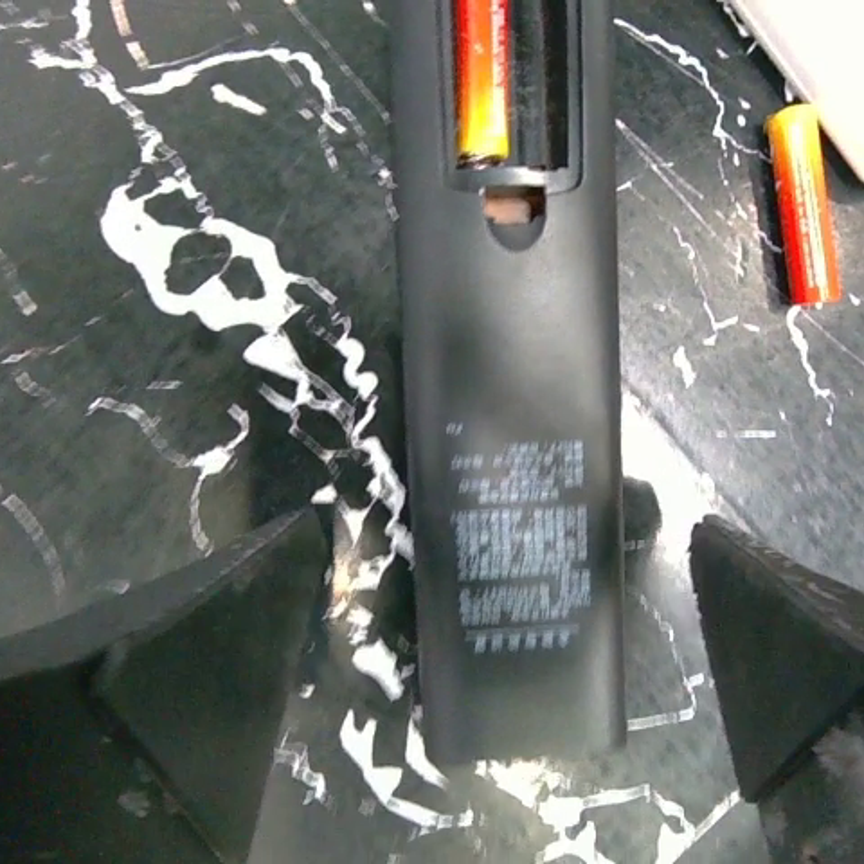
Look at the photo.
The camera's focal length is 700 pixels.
The lateral move that lines the hand up with the red-and-yellow battery located at (792, 130) is 2.5 in right.
From where the picture was taken, the red-and-yellow battery located at (792, 130) is about 6.0 in away.
